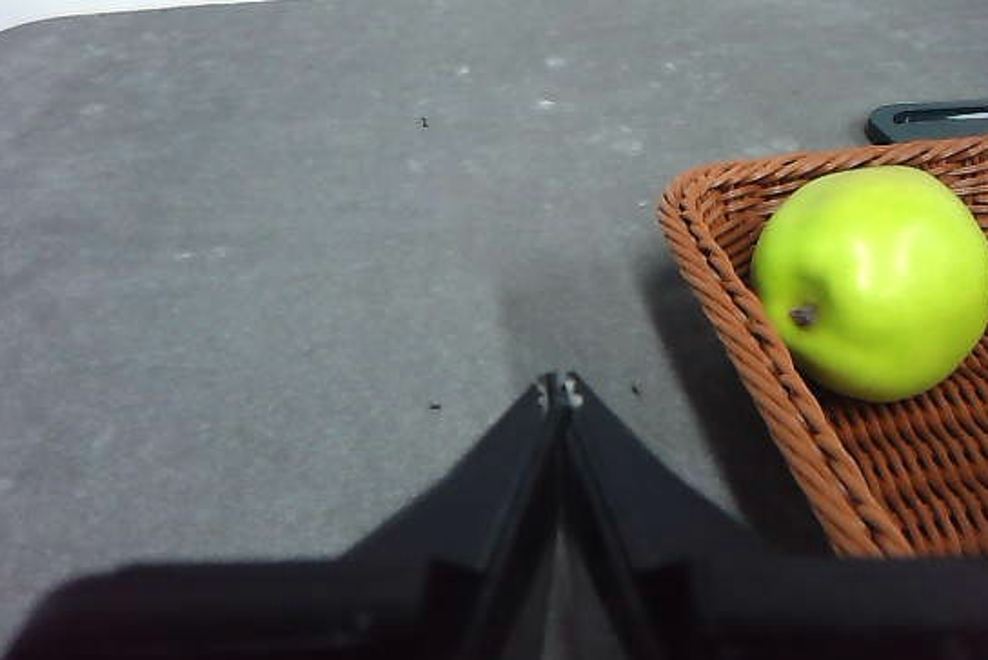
Is the basket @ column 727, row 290 right of the gripper or left of it? -> right
How far from the tips of my gripper is the green apple? I need it in millimetres. -> 139
How far does the arm still need to advance before the fingertips are even with the basket? I need it in millimetres. -> 110
